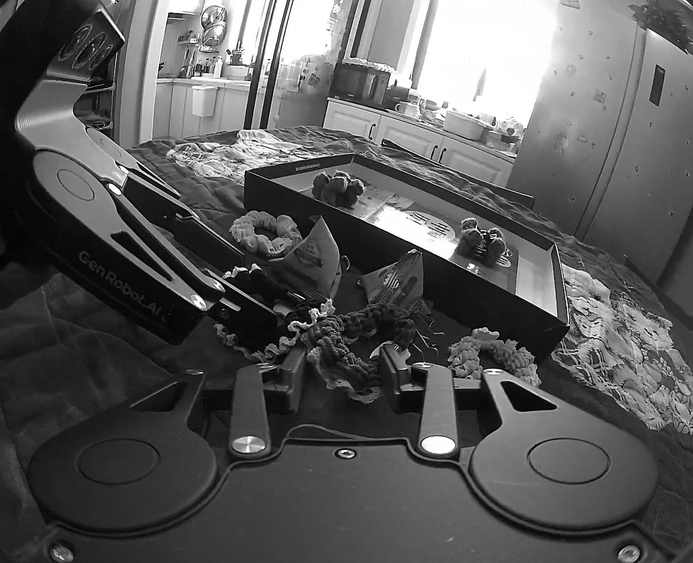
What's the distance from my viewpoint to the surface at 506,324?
21.4 centimetres

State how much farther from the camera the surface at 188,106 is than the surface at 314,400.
259.9 centimetres

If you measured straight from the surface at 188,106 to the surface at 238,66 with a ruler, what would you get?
73.6 centimetres

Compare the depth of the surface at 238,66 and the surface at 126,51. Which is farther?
the surface at 238,66

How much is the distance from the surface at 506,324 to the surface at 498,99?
221.7 centimetres

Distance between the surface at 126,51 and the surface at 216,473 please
161.8 centimetres

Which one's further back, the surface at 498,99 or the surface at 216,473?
the surface at 498,99

